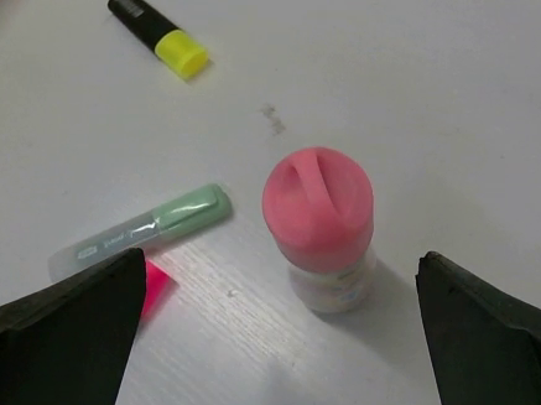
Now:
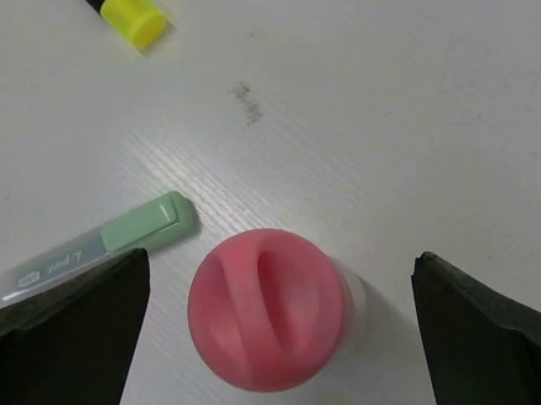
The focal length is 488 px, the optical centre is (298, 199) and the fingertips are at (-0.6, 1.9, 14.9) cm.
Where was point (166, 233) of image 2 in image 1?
[207, 215]
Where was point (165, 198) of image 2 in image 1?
[207, 187]
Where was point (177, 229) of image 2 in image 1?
[216, 213]
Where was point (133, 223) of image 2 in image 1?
[179, 207]
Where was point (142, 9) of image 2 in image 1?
[190, 47]
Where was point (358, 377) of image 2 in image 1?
[367, 328]
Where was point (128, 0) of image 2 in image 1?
[177, 41]
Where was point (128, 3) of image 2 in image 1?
[177, 43]
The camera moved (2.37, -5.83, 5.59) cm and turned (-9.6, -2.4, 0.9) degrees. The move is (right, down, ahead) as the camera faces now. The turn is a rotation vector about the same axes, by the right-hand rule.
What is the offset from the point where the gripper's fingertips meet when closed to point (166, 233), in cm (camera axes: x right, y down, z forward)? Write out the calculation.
Match in image 1: (207, 215)
Lens distortion: small
Without the rotation = (207, 215) rotated by (9.6, 2.4, -0.9) degrees = (227, 134)
Disparity in y = 134 − 233 = -99 px
Pixels from centre = 134 − 199 = -65 px
Depth = (focal length × move down − pixels from centre × move ahead) / disparity = (488 × (-5.83) − (-65) × 5.59) / (-99) = (-2845.04 − (-363.35)) / (-99) = -2481.69 / (-99) = 25.1 cm
Right of the camera = (x − centre x) × depth / focal length = (166 − 298) × 25.1 / 488 = -6.8 cm
Down from the camera = (y − centre y) × depth / focal length = (233 − 199) × 25.1 / 488 = 1.7 cm
Offset = (right, down, depth) − fingertips = (-6.8, 1.7, 25.1) − (-0.6, 1.9, 14.9) = (-6.2, -0.2, 10.2) cm
Would the fingertips close on that exact spot? no
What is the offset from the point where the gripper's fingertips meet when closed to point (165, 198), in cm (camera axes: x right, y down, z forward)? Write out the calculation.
Match in image 1: (207, 187)
Lens distortion: small
Without the rotation = (207, 187) rotated by (9.6, 2.4, -0.9) degrees = (226, 106)
Disparity in y = 106 − 198 = -92 px
Pixels from centre = 106 − 199 = -93 px
Depth = (focal length × move down − pixels from centre × move ahead) / disparity = (488 × (-5.83) − (-93) × 5.59) / (-92) = (-2845.04 − (-519.87)) / (-92) = -2325.17 / (-92) = 25.3 cm
Right of the camera = (x − centre x) × depth / focal length = (165 − 298) × 25.3 / 488 = -6.9 cm
Down from the camera = (y − centre y) × depth / focal length = (198 − 199) × 25.3 / 488 = -0.1 cm
Offset = (right, down, depth) − fingertips = (-6.9, -0.1, 25.3) − (-0.6, 1.9, 14.9) = (-6.3, -2.0, 10.4) cm
Would the fingertips close on that exact spot? no
